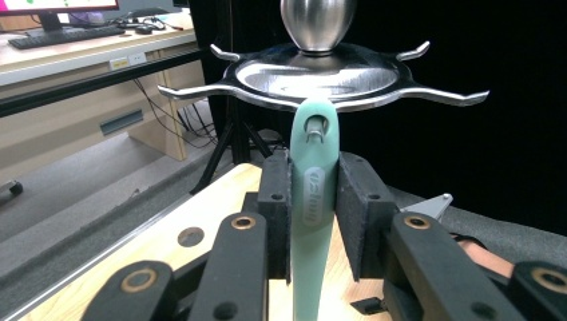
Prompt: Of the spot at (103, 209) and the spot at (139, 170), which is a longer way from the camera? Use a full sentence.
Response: Between the spot at (139, 170) and the spot at (103, 209), the one that lies farther from the camera is the spot at (139, 170).

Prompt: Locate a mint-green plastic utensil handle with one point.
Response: (310, 201)

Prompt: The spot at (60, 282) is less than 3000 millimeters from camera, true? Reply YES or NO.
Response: YES

